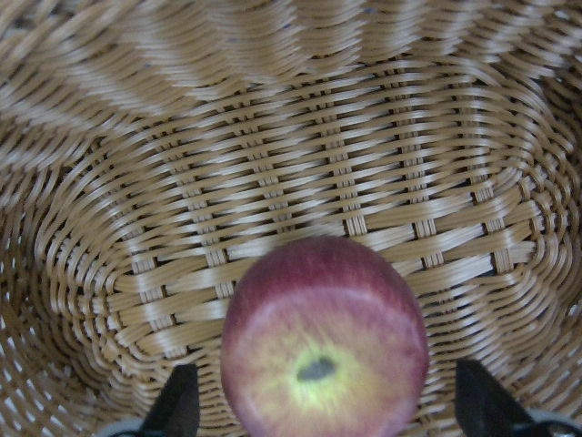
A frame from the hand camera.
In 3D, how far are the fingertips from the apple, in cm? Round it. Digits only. 3
